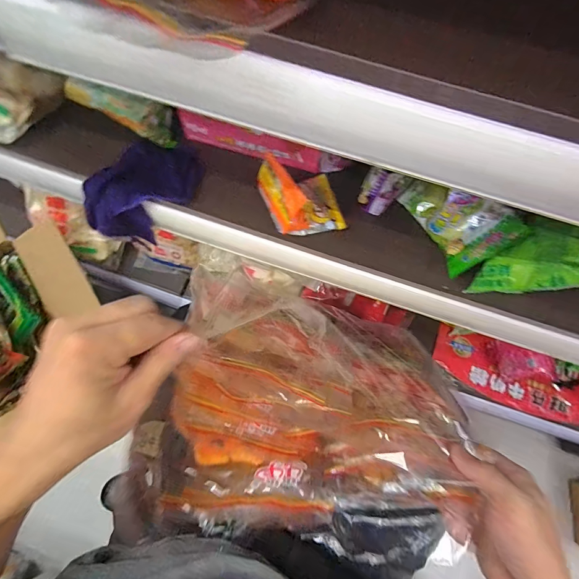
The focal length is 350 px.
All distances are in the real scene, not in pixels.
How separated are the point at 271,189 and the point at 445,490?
0.354 metres

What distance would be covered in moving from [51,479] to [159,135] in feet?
1.368

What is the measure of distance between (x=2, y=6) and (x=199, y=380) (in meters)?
0.313

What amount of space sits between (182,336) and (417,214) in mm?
344

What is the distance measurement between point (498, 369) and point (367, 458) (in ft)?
1.695

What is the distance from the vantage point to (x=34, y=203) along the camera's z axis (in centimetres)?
66.6

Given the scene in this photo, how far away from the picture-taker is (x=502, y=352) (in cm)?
67.4

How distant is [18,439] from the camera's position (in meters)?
0.210

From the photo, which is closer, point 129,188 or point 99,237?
point 129,188

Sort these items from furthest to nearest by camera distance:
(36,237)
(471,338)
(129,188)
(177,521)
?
1. (471,338)
2. (36,237)
3. (129,188)
4. (177,521)

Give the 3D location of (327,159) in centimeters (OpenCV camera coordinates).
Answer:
(5.0, -17.2, 46.1)

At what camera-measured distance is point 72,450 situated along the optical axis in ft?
0.680

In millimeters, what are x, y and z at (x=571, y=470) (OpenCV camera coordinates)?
(632, 405, 779)

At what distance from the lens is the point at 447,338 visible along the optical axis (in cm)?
72.4

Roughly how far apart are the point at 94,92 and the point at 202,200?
182 millimetres

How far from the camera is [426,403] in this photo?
0.358 meters

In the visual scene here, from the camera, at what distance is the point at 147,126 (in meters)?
0.456

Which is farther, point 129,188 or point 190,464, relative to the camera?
point 129,188

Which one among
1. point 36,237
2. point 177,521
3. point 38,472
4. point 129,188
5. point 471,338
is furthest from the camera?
point 471,338

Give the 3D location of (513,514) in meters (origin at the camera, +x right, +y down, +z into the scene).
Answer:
(0.171, 0.172, 0.267)

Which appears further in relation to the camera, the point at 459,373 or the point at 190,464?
the point at 459,373

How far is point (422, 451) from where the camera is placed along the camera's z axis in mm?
320

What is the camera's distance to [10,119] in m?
0.453
